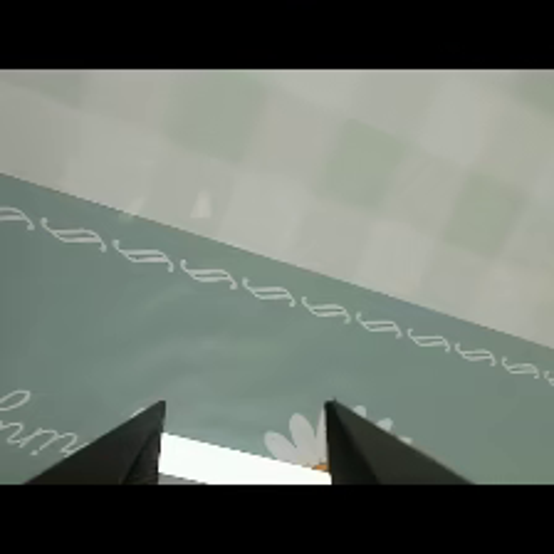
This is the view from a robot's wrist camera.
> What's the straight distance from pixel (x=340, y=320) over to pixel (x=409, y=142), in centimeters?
10.5 cm
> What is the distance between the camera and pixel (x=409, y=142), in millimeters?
298 mm
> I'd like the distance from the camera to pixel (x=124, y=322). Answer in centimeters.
30.9 cm
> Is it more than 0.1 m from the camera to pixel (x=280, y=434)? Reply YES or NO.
YES
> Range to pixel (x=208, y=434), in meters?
0.347 m
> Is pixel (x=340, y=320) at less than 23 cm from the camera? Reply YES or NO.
NO
